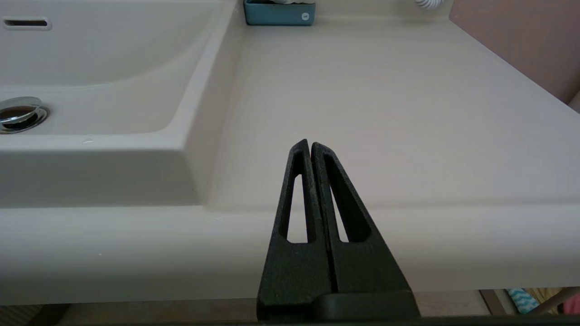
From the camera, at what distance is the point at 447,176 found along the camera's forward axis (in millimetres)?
240

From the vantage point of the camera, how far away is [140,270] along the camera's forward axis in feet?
0.614

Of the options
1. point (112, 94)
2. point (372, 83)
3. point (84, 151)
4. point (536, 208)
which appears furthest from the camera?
point (112, 94)

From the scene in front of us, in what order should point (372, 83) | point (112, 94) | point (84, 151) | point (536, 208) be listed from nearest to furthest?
point (84, 151) → point (536, 208) → point (372, 83) → point (112, 94)

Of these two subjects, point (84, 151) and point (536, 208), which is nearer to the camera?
point (84, 151)

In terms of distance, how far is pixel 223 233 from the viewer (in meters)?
0.189

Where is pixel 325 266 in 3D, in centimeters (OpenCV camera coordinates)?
(0.9, 2.6, 7.4)

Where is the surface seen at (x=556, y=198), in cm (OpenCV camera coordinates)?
(20.8, 2.6, 22.5)

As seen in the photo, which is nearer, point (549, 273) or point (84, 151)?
point (84, 151)

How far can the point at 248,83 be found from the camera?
1.126ft

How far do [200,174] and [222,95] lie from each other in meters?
0.113

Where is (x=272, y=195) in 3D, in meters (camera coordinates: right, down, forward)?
(-0.015, 0.024, 0.223)

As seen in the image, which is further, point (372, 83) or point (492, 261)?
point (372, 83)

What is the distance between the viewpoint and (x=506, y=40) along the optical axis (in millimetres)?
581

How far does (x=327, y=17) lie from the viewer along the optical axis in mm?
503

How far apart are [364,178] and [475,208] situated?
82 millimetres

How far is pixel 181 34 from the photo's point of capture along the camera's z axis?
419 mm

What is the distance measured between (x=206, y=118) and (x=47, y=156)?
10.4 centimetres

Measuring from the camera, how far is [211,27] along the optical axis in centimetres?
40.6

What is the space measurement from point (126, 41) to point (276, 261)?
0.475m

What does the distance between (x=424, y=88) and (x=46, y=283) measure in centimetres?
38.7

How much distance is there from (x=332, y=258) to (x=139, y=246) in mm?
157

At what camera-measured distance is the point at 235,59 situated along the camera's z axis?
364mm
